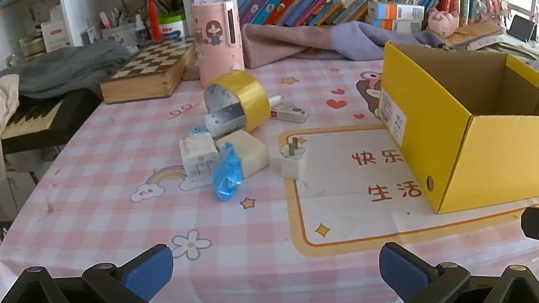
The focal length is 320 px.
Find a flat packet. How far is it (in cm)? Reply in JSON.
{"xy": [289, 113], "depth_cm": 46.7}
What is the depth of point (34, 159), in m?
0.98
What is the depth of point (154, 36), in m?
0.73
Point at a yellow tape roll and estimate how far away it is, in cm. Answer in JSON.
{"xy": [242, 98], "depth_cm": 39.7}
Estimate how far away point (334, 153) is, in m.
0.41
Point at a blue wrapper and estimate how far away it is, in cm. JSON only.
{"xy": [227, 172], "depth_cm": 33.8}
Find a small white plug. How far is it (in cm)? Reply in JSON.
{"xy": [292, 161], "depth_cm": 35.7}
